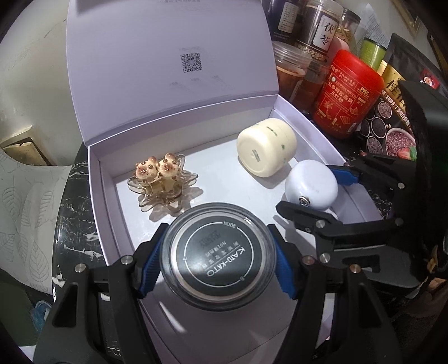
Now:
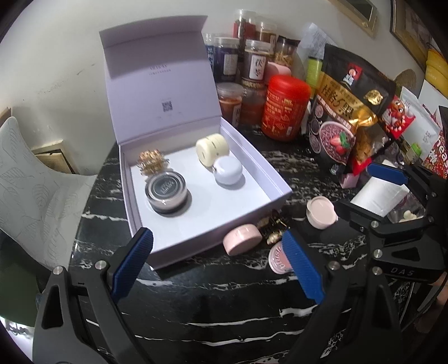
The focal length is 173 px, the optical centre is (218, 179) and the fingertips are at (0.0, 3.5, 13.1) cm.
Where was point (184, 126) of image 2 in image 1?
[222, 106]
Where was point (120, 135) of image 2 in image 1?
[89, 128]
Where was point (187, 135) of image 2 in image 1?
[224, 120]
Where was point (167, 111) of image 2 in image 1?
[191, 72]
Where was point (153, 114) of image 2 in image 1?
[166, 76]
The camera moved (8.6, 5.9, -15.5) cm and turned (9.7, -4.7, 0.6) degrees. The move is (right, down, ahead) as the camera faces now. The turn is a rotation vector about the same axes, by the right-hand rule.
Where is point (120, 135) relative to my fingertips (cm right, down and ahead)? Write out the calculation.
Match in image 1: (89, 128)
Lens distortion: noticeable, but triangulation still works here
With the camera's turn undone = (89, 128) rotated by (-9.7, 4.7, -0.6) degrees = (113, 162)
Shift in y = 162 - 135 = 27 px
Pixels from centre = 162 - 179 = -17 px
Depth = (focal length * move down - pixels from centre * move ahead) / shift = (173 * 5.9 - (-17) * (-15.5)) / 27 = (1020.7 - 263.5) / 27 = 757.2 / 27 = 28.0 cm
Right of the camera ≈ -18.5 cm
Down from the camera ≈ -8.2 cm
From the fingertips = (right, down, depth) - fingertips = (-18.5, -8.2, 28.0) - (0.0, 3.5, 13.1) = (-18.5, -11.7, 14.9) cm
Is that point where the fingertips would close? no
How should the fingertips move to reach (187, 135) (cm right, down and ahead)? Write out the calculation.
Match in image 1: (224, 120)
Lens distortion: small
With the camera's turn undone = (224, 120) rotated by (-9.7, 4.7, -0.6) degrees = (237, 151)
Shift in x = 237 - 187 = 50 px
Pixels from centre = 237 - 218 = 19 px
Depth = (focal length * move right - pixels from centre * move ahead) / shift = (173 * 8.6 - 19 * (-15.5)) / 50 = (1487.8 - (-294.5)) / 50 = 1782.3 / 50 = 35.6 cm
Right of the camera ≈ -6.7 cm
Down from the camera ≈ -9.5 cm
From the fingertips = (right, down, depth) - fingertips = (-6.7, -9.5, 35.6) - (0.0, 3.5, 13.1) = (-6.7, -13.0, 22.5) cm
Is that point where the fingertips would close? no
